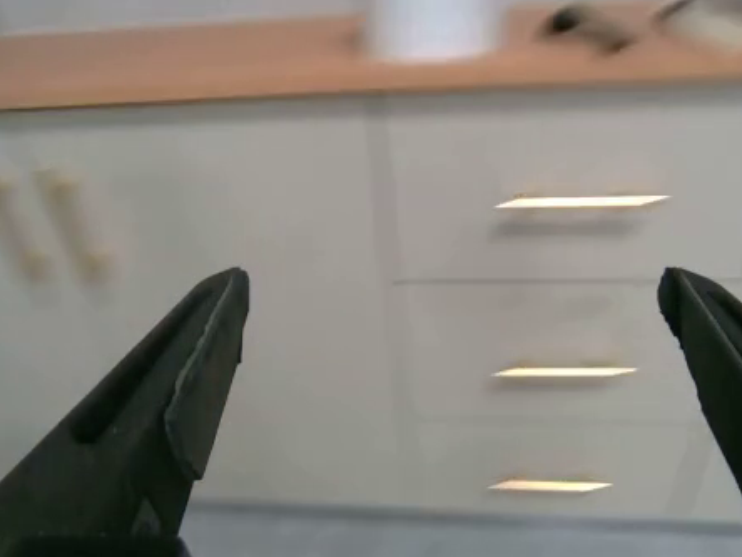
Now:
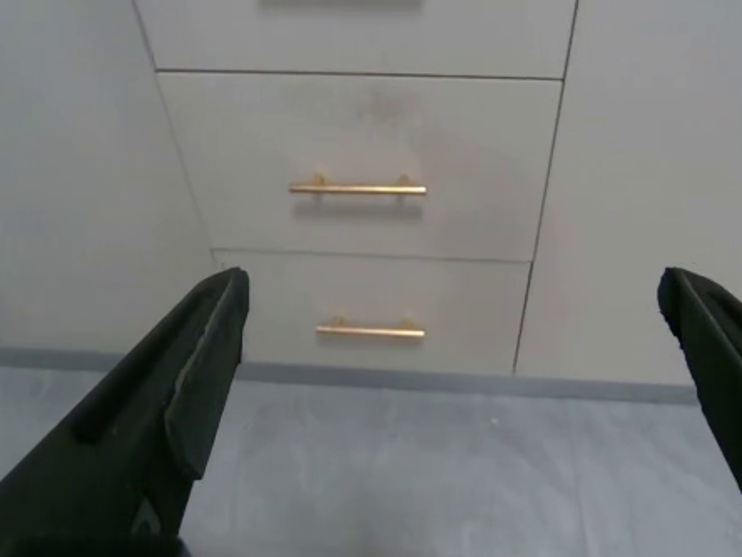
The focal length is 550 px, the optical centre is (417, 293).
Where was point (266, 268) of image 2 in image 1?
[459, 433]
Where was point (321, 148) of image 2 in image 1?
[534, 338]
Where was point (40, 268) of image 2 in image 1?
[246, 440]
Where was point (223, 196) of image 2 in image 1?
[435, 378]
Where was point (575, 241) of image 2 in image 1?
out of view
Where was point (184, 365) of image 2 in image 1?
on the gripper
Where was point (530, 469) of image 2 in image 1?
out of view
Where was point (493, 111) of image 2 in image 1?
hidden
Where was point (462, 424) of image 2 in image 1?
out of view
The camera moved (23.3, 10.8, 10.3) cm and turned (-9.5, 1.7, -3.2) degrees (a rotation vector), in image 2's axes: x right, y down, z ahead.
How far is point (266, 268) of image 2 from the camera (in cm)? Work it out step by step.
Same point in image 1: (459, 433)
Lens distortion: small
Corrected for the turn = (459, 433) rotated by (9.5, -1.7, 3.2) degrees = (437, 340)
Parallax in x = 437 - 266 = 171 px
Pixels from centre = 437 - 417 = 20 px
Depth = (focal length · move right - pixels from centre · move ahead) / parallax = (550 · 23.3 - 20 · 10.3) / 171 = (12815 - 206) / 171 = 12609 / 171 = 73.7 cm
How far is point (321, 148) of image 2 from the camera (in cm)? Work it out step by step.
Same point in image 1: (534, 338)
Lens distortion: small
Corrected for the turn = (534, 338) rotated by (9.5, -1.7, 3.2) degrees = (517, 253)
Parallax in x = 517 - 321 = 196 px
Pixels from centre = 517 - 417 = 100 px
Depth = (focal length · move right - pixels from centre · move ahead) / parallax = (550 · 23.3 - 100 · 10.3) / 196 = (12815 - 1030) / 196 = 11785 / 196 = 60.1 cm
